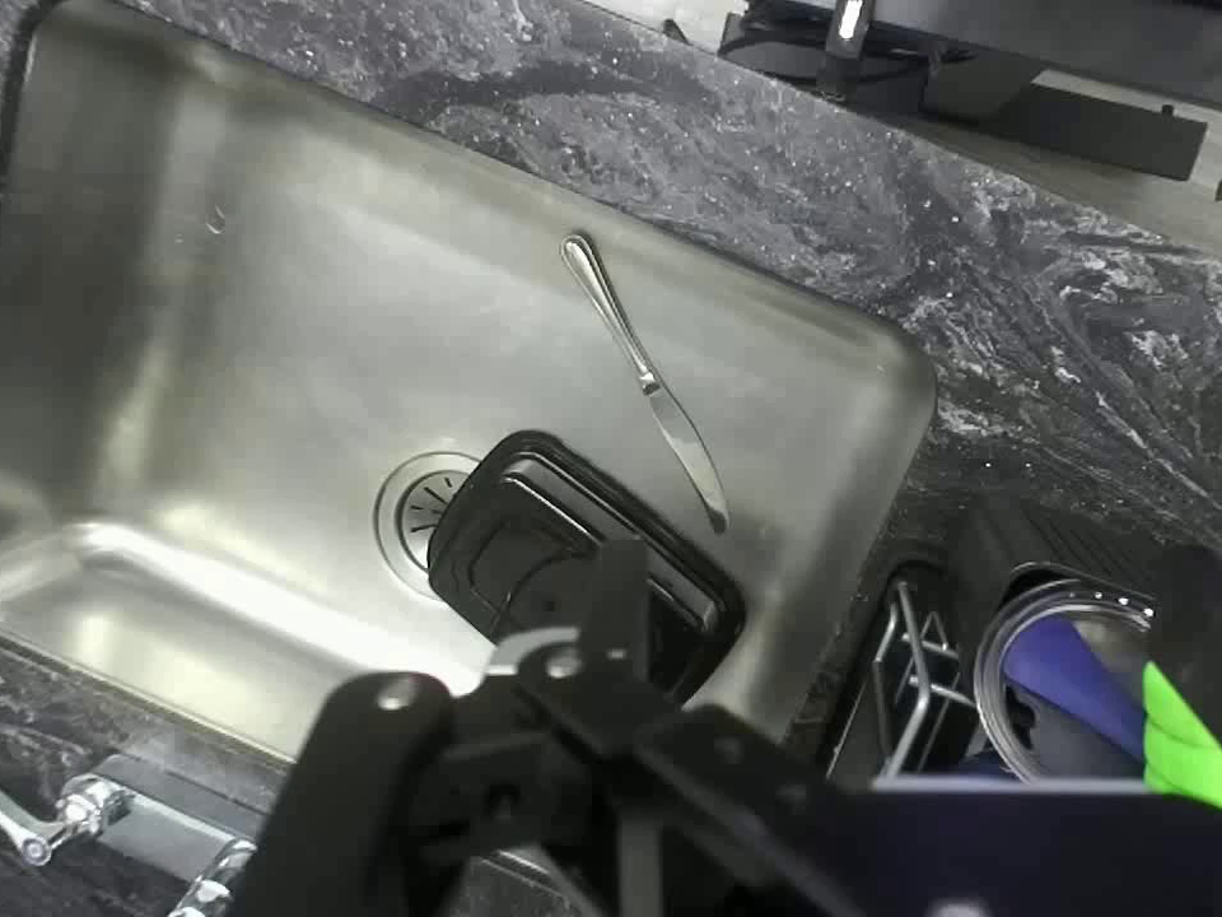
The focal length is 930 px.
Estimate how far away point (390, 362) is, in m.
0.661
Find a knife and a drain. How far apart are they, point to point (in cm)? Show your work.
Knife: pixel (578, 252), depth ≈ 62.6 cm
Drain: pixel (420, 485), depth ≈ 68.2 cm
Difference across the image ≈ 20.1 cm
Depth difference = 68.2 - 62.6 = 5.6 cm
Total distance = sqrt(difference across the image^2 + depth difference^2) = sqrt(20.1^2 + 5.6^2) = 20.9 cm
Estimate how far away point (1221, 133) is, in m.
1.165
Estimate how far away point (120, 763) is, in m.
0.621
